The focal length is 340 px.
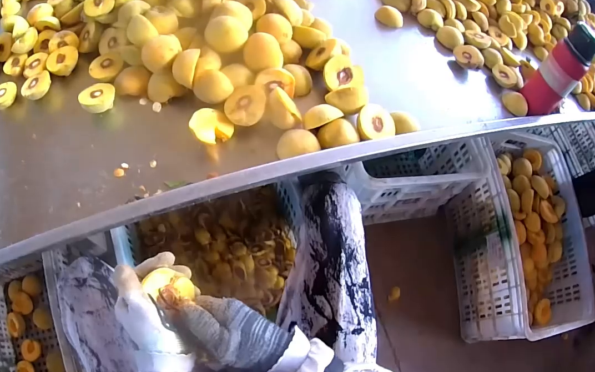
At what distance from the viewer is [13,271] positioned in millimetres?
641

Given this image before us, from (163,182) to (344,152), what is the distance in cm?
25.2

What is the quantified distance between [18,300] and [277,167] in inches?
31.68

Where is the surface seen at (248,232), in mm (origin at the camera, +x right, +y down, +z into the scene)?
(-101, 97, 696)

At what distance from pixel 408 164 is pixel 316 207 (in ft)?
2.012

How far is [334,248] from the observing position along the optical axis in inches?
17.25

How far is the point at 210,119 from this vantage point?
1.572ft

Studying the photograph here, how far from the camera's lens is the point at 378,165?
3.108 feet

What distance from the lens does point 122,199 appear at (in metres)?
0.431

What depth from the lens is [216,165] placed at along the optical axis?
49.3cm

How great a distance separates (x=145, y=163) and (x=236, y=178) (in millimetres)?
156

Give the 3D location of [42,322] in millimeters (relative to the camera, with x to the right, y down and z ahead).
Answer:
(-644, 327, 635)

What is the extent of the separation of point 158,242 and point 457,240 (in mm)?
784

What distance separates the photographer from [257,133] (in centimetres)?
54.1

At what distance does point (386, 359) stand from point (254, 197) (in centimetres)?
51.4

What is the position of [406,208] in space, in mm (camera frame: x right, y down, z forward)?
(282, 48, 846)

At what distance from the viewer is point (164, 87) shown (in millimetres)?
497

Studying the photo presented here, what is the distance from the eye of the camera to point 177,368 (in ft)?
0.953
